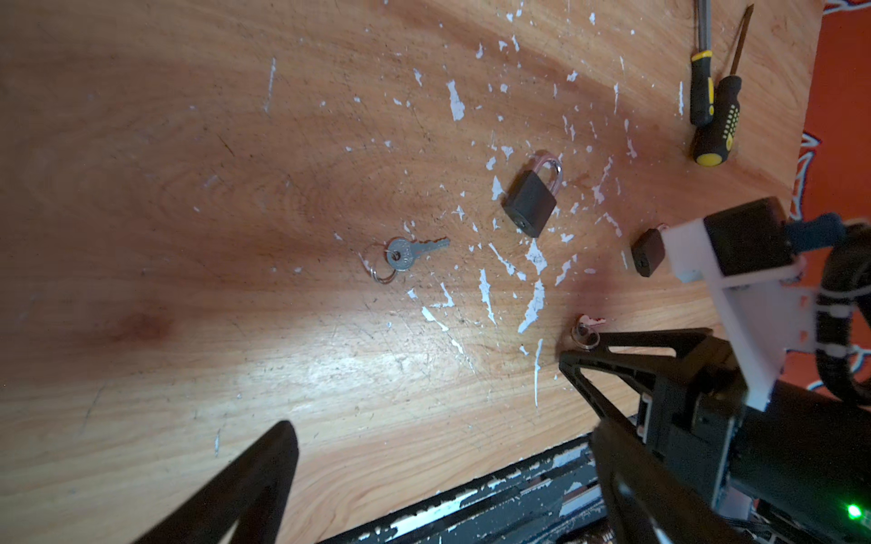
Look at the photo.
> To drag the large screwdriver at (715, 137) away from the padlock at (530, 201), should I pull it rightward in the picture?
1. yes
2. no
1
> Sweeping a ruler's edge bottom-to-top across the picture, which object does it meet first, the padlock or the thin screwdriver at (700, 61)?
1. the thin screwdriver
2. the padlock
2
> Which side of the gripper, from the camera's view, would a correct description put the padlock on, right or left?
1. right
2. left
1
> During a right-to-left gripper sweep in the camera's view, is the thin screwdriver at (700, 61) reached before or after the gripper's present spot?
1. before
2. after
1
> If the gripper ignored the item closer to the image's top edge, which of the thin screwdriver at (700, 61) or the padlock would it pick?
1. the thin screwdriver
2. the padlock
2
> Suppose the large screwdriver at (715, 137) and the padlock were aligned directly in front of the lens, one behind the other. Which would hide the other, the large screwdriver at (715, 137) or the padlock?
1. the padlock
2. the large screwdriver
1
